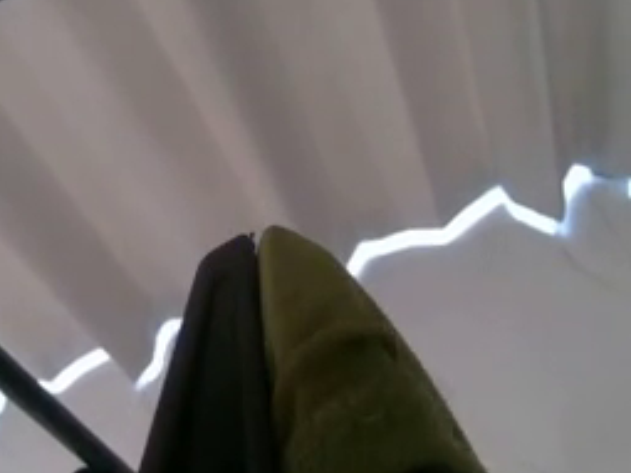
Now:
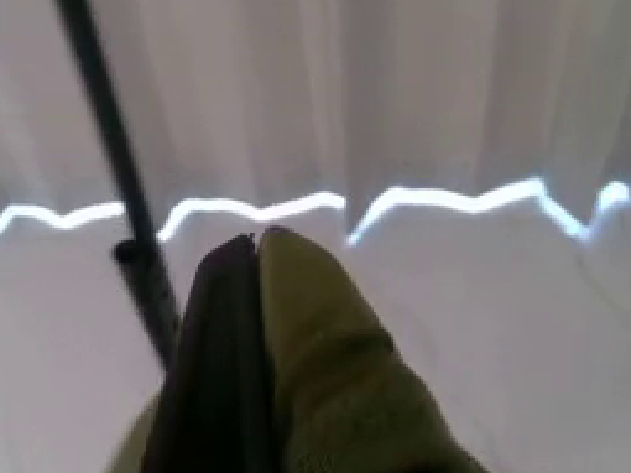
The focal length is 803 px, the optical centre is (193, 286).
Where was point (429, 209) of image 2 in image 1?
[402, 253]
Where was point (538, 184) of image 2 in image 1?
[499, 192]
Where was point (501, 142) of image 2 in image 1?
[445, 160]
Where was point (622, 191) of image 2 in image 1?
[584, 173]
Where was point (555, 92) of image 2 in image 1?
[479, 107]
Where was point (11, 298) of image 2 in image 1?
out of view
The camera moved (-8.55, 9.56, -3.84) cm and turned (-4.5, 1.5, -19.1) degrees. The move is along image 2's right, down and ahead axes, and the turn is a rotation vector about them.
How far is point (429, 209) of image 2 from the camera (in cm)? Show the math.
Match in image 1: (402, 253)
Lens distortion: small
Without the rotation = (402, 253) rotated by (4.5, -1.5, 19.1) degrees = (390, 258)
Parallax in y = 258 - 209 = 49 px
Pixels from centre = 258 - 286 = -28 px
Depth = (focal length * move down - pixels from centre * move ahead) / parallax = (803 * 9.56 - (-28) * (-3.84)) / 49 = (7676.68 - 107.52) / 49 = 7569.16 / 49 = 154.5 cm
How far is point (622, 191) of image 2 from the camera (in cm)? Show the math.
Match in image 1: (584, 173)
Lens distortion: small
Without the rotation = (584, 173) rotated by (4.5, -1.5, 19.1) degrees = (587, 242)
Parallax in y = 242 - 191 = 51 px
Pixels from centre = 242 - 286 = -44 px
Depth = (focal length * move down - pixels from centre * move ahead) / parallax = (803 * 9.56 - (-44) * (-3.84)) / 51 = (7676.68 - 168.96) / 51 = 7507.72 / 51 = 147.2 cm
